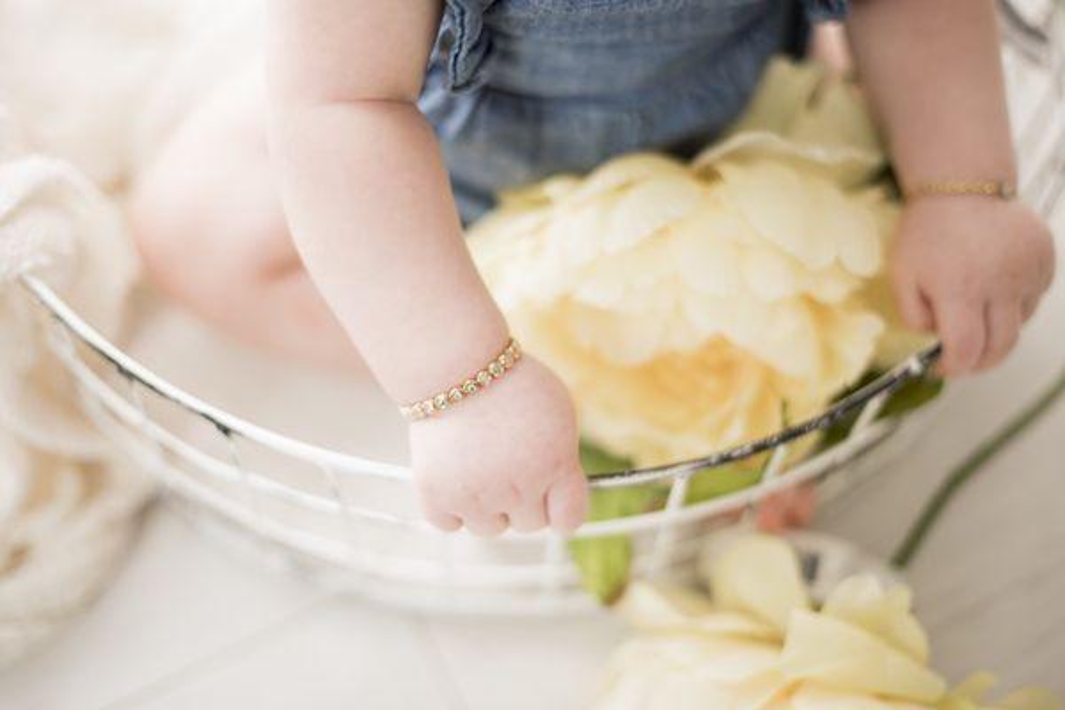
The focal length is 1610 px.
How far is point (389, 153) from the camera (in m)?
0.515
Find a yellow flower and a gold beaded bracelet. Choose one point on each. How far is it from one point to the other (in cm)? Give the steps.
Yellow flower: at (705, 274), depth ~ 54.6 cm
Gold beaded bracelet: at (465, 386), depth ~ 52.2 cm
Gap across the image ~ 8.9 cm
Depth gap = 54.6 - 52.2 = 2.4 cm
Total distance = sqrt(gap across the image**2 + depth gap**2) = sqrt(8.9**2 + 2.4**2) = 9.2 cm
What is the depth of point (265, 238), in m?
0.642
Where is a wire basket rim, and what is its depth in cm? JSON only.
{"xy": [403, 473], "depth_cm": 52.6}
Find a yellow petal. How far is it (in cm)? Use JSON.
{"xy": [854, 661], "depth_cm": 51.8}
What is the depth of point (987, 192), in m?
0.584
